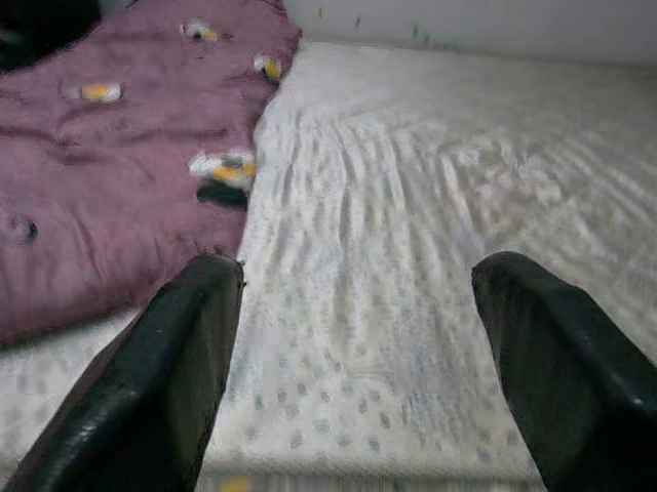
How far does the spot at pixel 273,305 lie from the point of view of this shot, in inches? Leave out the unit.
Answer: 13.5
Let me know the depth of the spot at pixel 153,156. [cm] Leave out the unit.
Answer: 49.3
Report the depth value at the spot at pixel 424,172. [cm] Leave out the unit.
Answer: 57.2
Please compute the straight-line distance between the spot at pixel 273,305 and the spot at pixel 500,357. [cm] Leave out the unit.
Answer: 26.6
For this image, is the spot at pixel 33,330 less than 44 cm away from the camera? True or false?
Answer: true
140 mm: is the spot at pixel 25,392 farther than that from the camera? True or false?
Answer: true
